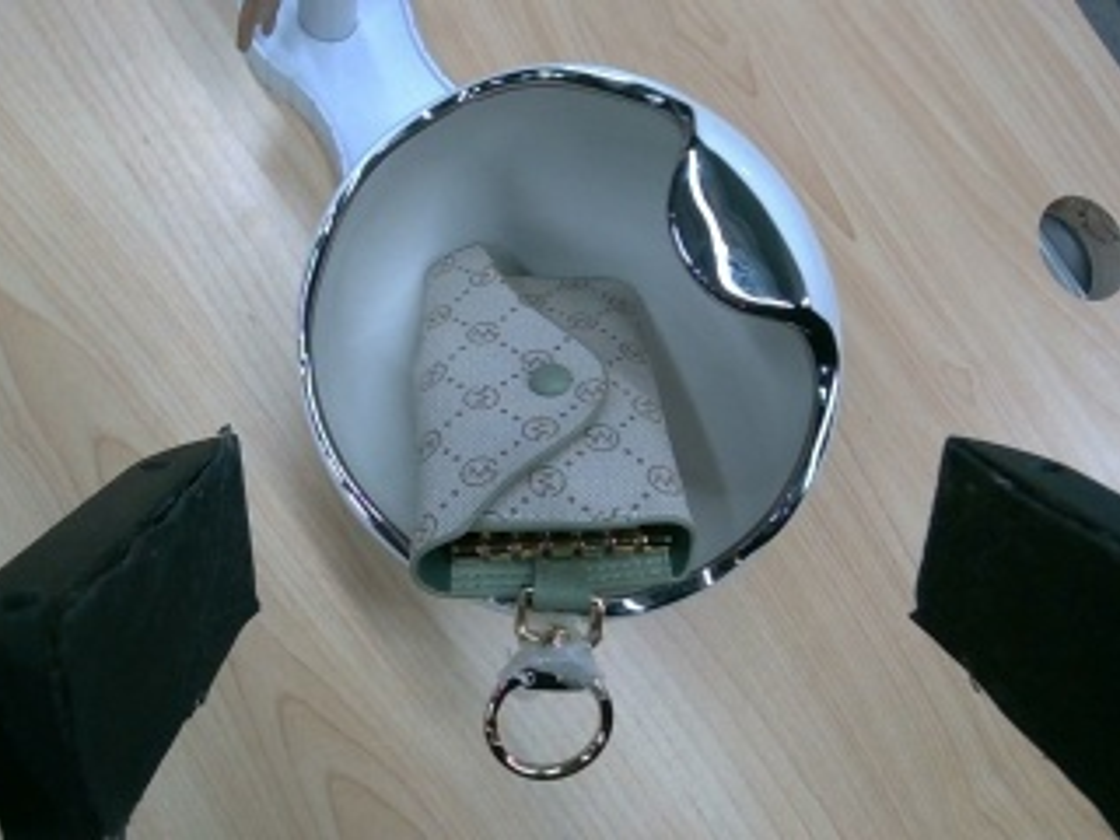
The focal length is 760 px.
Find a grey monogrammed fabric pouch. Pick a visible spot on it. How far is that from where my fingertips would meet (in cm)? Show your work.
Where the fingertips would meet: at (580, 463), depth ≈ 11.2 cm
Grey monogrammed fabric pouch: at (554, 516), depth ≈ 16.5 cm
Forward = object depth − fingertip depth = 16.5 − 11.2 = 5.3 cm
Right of the fingertips ≈ -0.1 cm
Down from the fingertips ≈ 1.4 cm
Total distance = √(forward² + right² + down²) = √(5.3² + (-0.1)² + 1.4²) = 5.5 cm
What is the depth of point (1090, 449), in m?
0.319
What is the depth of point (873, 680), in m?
0.278
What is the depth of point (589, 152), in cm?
20.4
